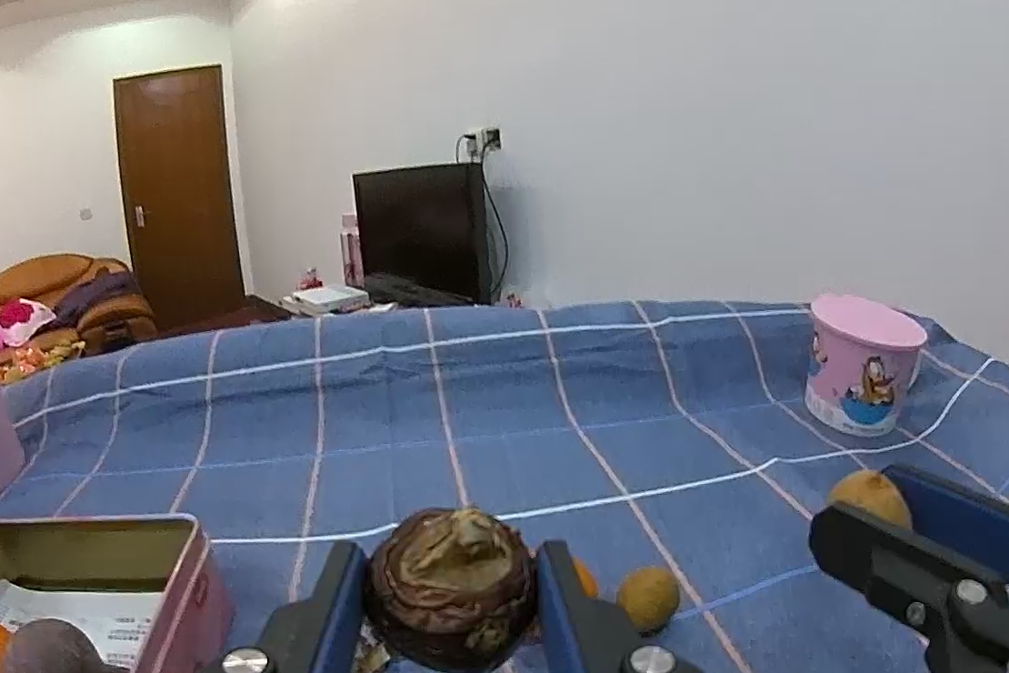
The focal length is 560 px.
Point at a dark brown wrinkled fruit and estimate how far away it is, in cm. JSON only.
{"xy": [452, 584], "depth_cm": 10.7}
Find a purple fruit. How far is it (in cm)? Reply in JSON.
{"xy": [47, 658], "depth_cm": 14.4}
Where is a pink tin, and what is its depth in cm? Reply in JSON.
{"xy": [865, 346], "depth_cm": 30.8}
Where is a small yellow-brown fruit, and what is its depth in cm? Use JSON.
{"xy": [865, 490], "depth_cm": 10.9}
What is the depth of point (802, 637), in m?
0.185
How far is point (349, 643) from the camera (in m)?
0.097
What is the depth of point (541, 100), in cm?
137.5
